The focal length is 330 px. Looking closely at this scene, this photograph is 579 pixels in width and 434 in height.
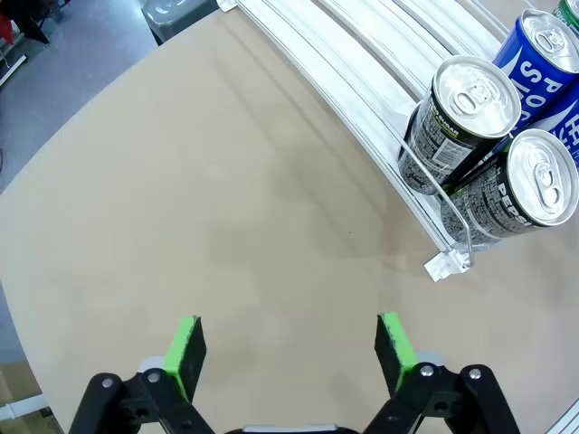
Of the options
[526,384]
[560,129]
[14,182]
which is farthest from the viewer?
[14,182]

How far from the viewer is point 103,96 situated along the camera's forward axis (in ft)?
1.064

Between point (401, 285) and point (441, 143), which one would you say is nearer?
point (441, 143)

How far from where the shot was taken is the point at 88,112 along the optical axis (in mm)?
323

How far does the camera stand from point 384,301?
0.250 metres

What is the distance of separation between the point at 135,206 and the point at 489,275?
332 mm

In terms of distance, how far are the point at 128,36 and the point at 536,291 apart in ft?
6.636

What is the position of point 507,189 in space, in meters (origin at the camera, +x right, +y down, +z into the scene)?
(0.107, -0.015, 0.136)

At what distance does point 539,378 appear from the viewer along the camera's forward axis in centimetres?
21.6

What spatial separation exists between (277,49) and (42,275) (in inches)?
14.26

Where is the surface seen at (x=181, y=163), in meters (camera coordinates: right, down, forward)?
(-0.104, -0.053, 0.293)

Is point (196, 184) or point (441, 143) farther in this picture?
point (196, 184)

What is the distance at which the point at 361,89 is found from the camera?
0.915ft

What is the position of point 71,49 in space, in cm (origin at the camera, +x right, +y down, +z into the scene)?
(-140.5, -109.0, 153.7)

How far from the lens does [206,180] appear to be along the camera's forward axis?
0.939 ft

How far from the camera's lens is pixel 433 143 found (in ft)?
0.569

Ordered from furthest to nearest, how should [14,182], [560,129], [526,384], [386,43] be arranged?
1. [14,182]
2. [386,43]
3. [526,384]
4. [560,129]

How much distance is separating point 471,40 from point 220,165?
0.297 metres

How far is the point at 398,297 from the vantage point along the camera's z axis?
249 millimetres

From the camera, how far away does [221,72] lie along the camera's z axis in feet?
1.004

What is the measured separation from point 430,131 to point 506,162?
0.158 feet

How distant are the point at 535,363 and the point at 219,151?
1.177 feet
